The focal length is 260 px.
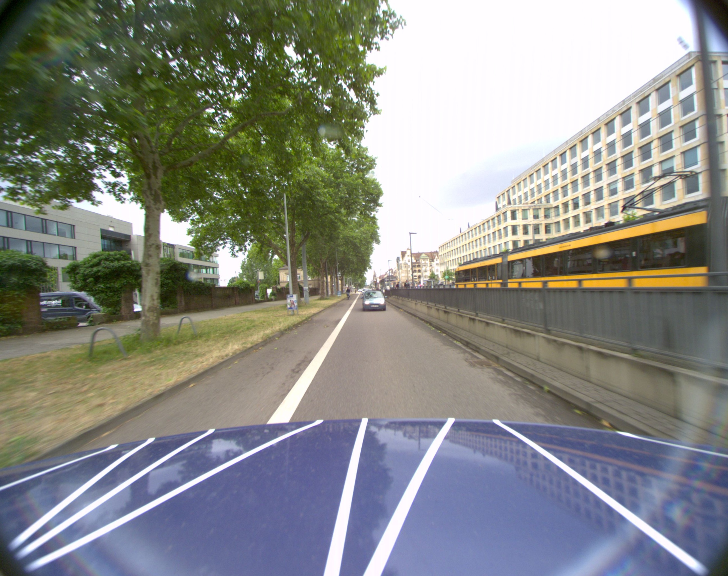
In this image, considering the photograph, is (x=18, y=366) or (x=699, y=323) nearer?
(x=699, y=323)

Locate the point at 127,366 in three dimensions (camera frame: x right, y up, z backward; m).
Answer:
(-5.44, -1.72, -5.86)

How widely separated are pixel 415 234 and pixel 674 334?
15.3 metres

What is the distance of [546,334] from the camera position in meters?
4.44

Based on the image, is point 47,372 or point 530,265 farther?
point 530,265

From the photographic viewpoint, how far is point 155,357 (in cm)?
640

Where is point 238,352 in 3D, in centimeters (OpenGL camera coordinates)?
(-322, -156, -649)

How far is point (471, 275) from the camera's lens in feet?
86.2

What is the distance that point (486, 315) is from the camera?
6638mm

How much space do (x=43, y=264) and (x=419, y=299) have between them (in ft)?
61.3

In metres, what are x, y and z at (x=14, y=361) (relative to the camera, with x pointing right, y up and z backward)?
(-9.50, -1.90, -6.93)

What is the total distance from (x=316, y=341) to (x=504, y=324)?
216 inches

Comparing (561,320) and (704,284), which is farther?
(704,284)

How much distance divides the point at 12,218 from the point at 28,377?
57.4 m

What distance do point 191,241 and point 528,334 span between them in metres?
27.7

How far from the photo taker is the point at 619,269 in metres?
11.1

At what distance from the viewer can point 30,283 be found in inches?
446

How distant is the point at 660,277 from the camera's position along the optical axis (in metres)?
9.42

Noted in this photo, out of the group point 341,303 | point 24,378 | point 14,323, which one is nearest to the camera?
point 24,378

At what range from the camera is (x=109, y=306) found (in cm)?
1555

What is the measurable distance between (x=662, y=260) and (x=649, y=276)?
2232 mm

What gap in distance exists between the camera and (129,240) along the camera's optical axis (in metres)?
56.4

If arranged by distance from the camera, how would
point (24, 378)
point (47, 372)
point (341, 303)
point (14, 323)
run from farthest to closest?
1. point (341, 303)
2. point (14, 323)
3. point (47, 372)
4. point (24, 378)
